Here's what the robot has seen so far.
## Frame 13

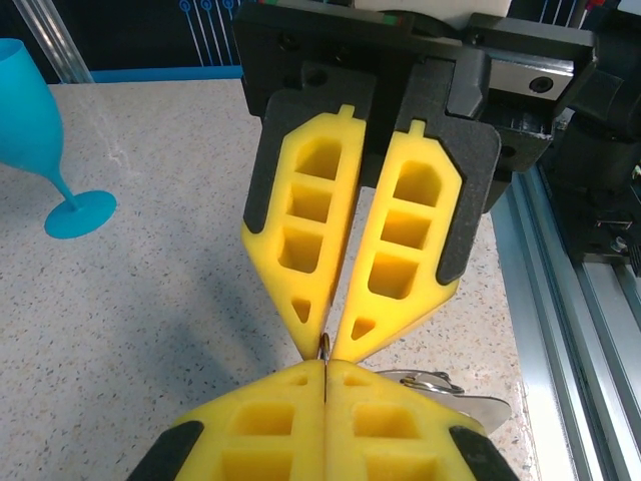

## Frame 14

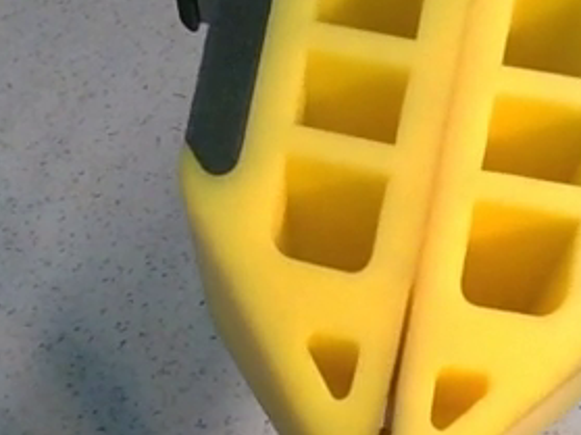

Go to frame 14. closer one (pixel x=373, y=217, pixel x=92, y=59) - Pixel x=373, y=217
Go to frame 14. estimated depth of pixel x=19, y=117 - 46.8 centimeters
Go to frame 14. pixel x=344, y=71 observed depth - 8.3 centimeters
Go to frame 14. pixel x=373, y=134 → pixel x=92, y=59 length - 45.1 centimeters
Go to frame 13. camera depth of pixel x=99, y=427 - 26.2 centimeters
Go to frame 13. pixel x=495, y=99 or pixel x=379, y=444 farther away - Pixel x=495, y=99
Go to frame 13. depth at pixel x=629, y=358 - 25.7 centimeters
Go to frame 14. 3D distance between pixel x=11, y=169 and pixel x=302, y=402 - 38.5 centimeters
